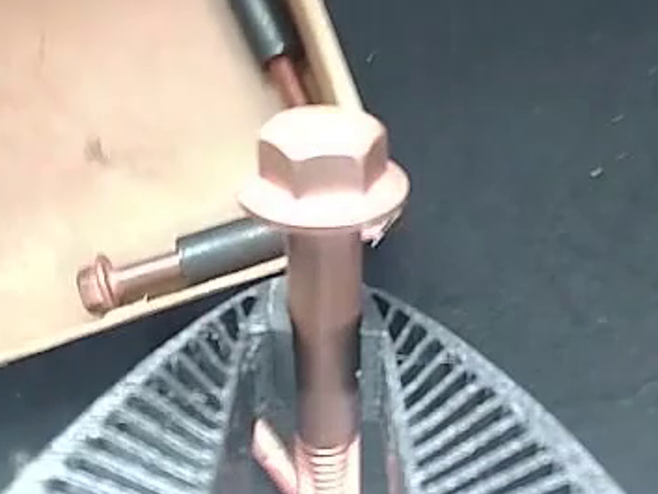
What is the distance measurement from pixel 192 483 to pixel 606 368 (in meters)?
0.216

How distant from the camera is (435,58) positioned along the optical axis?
0.291 m

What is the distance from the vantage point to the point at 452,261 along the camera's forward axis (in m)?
0.282

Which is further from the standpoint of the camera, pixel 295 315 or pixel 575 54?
pixel 575 54

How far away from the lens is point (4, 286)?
283 millimetres

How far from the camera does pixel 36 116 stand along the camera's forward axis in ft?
0.953

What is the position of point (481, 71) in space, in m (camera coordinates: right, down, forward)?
(0.053, -0.061, 0.291)

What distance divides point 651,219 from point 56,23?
21.5cm

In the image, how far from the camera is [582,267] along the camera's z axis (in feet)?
0.929

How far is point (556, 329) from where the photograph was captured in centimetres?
28.0

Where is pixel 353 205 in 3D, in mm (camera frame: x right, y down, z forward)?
(3, -5, 110)

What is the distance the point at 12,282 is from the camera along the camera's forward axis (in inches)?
11.17

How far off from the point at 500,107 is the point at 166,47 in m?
0.117

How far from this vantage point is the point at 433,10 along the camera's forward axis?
0.293m

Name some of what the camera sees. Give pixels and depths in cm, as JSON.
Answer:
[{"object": "copper hex-head bolt", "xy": [321, 191], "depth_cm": 11.1}, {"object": "open brown cardboard box", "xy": [40, 92], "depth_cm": 29.1}]

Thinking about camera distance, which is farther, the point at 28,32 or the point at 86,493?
the point at 28,32

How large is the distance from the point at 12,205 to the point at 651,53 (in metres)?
0.226

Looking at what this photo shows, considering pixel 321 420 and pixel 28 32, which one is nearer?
pixel 321 420
